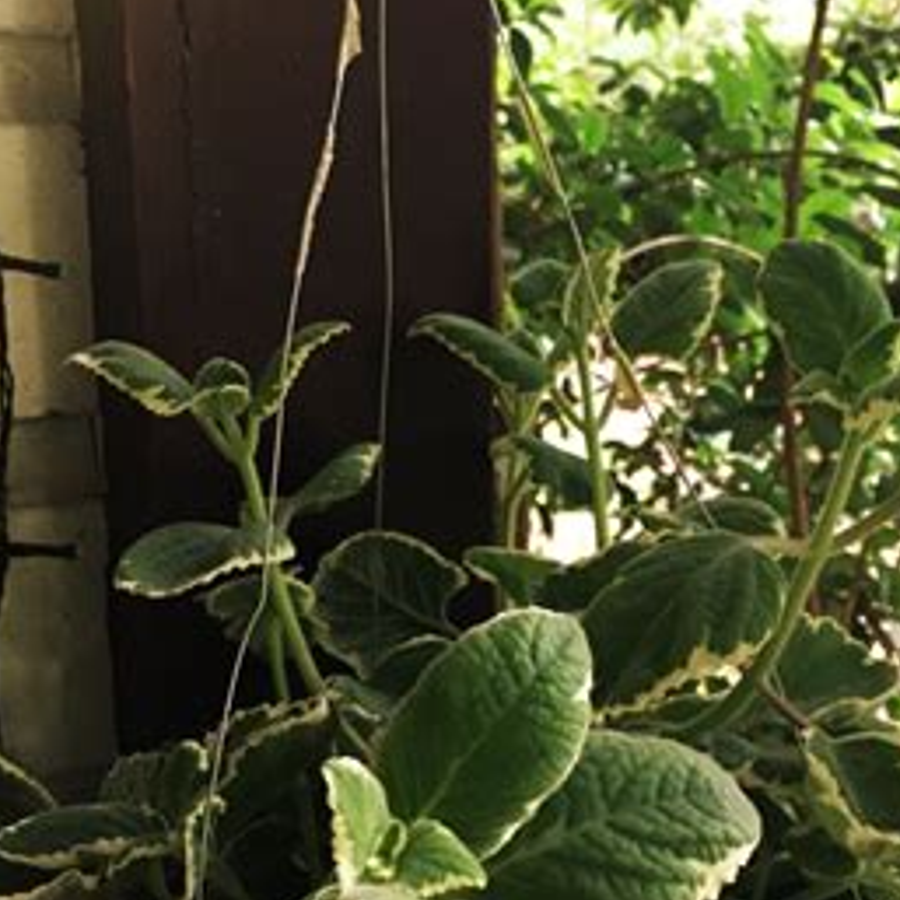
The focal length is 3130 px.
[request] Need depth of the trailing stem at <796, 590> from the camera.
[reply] approximately 102.3 cm
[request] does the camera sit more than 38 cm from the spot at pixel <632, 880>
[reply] yes
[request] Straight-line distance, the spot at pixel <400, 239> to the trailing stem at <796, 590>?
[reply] approximately 27.2 cm
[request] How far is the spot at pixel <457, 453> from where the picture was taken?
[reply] approximately 124.5 cm
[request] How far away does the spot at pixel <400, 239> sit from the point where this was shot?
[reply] approximately 121.1 cm
